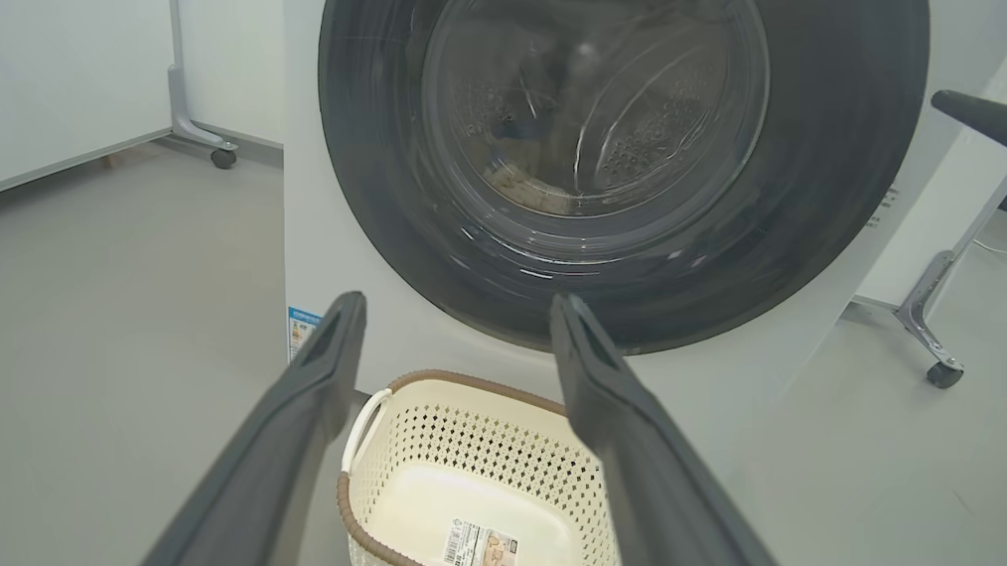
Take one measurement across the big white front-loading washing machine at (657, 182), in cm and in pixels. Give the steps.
True size ≈ 59.3 cm
Edge pixels: (285, 182), (925, 182)
Size in the image = 925 − 285 = 640 px
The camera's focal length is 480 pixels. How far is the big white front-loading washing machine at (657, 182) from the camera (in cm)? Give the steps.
Distance = focal length × true size ÷ size in the image = 480 × 59.3 ÷ 640 = 44.5 cm
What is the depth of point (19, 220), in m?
0.964
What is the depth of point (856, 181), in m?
0.358
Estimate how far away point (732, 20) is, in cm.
37.2
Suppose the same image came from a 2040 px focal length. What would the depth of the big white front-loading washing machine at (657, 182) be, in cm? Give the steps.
Distance = focal length × true size ÷ size in the image = 2040 × 59.3 ÷ 640 = 189.0 cm
